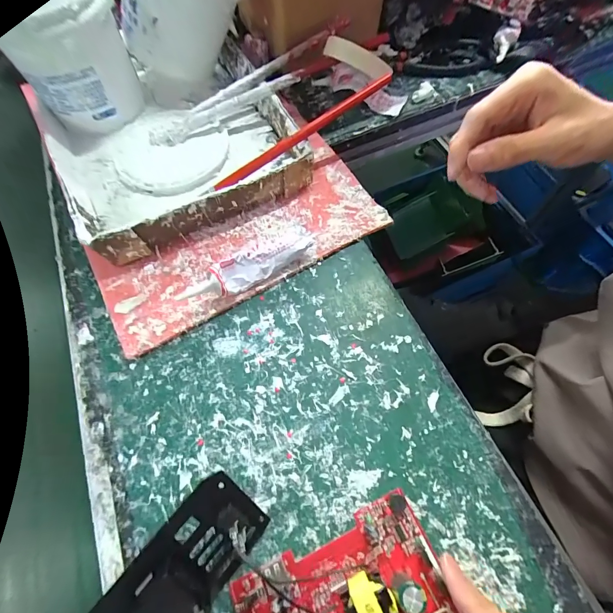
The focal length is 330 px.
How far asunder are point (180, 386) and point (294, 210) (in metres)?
0.20

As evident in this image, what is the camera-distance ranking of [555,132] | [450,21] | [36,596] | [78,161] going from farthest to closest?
[36,596] > [450,21] > [78,161] > [555,132]

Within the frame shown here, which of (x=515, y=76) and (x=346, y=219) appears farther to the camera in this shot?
(x=346, y=219)

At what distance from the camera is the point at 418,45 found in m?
0.44

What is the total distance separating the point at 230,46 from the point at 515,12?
36.4 cm

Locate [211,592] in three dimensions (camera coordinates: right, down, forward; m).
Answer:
(-0.060, 0.183, 0.213)

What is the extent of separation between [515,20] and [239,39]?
366 mm

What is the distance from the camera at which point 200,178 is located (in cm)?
35.3

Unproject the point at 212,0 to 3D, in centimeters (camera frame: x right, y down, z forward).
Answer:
(-9.5, -31.0, 33.8)

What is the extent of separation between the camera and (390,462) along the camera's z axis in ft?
0.80

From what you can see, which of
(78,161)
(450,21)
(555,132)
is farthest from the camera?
(450,21)

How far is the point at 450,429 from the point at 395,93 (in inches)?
15.71

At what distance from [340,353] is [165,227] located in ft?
0.65

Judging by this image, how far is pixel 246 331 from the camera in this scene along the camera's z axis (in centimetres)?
29.3

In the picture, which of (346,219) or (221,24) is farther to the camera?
(221,24)

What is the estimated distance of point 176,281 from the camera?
310 millimetres

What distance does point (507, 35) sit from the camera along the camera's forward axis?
43.2 centimetres

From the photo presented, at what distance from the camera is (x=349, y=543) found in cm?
22.2

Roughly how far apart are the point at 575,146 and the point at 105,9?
427 millimetres

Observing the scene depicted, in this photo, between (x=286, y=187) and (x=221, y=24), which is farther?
(x=221, y=24)

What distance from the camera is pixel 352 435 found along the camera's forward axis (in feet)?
0.83

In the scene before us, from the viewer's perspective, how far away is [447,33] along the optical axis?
437mm

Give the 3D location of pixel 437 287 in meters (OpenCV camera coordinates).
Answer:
(0.409, -0.061, 1.042)
